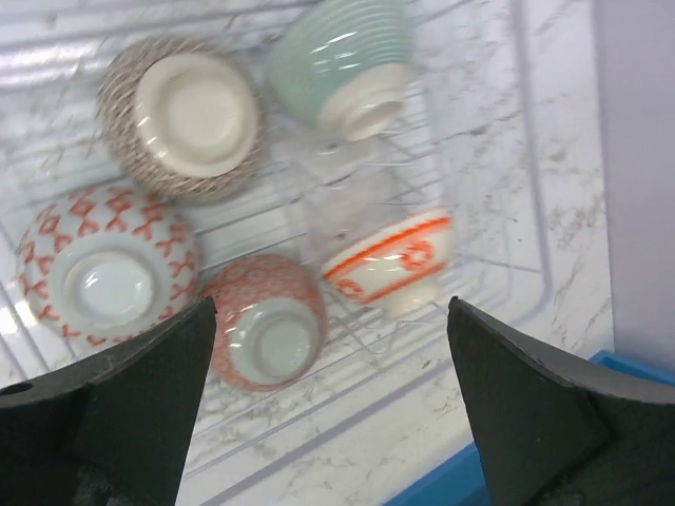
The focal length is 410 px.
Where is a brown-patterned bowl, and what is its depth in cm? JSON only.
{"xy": [272, 324], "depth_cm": 29.9}
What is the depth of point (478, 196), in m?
0.466
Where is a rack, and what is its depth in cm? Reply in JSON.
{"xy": [59, 44], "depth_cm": 27.9}
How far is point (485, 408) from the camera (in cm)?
11.3
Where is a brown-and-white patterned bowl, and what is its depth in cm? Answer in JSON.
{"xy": [143, 160], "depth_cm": 25.4}
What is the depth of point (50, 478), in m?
0.065
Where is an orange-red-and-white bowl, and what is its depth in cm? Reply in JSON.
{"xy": [390, 271], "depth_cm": 28.6}
